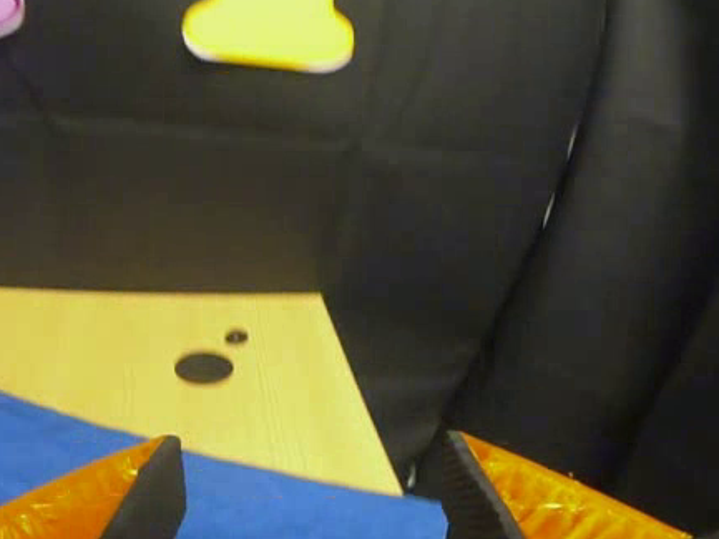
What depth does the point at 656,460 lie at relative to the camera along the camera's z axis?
565 millimetres

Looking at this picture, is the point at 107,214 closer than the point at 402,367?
Yes

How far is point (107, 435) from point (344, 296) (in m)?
0.381

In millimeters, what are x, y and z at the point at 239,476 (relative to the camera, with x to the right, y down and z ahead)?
(-85, 176, 360)

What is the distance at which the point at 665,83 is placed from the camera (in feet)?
1.782

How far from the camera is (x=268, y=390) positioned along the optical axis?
47.9cm

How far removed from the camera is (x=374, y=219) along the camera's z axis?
63.2 centimetres

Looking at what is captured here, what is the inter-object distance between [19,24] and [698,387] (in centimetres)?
86.1

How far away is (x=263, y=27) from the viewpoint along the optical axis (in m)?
0.464

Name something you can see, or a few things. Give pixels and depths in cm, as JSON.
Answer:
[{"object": "table", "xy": [175, 334], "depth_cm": 53.9}]

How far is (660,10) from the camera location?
517 millimetres

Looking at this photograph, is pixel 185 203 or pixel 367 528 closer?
pixel 367 528

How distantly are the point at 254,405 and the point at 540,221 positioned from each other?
480 millimetres

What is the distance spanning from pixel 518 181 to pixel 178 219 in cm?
42.7

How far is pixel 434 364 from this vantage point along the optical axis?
2.636ft

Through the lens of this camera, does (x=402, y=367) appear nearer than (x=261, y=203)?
No

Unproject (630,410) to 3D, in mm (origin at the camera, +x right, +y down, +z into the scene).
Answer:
(363, 218, 625)

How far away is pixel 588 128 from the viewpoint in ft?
2.076
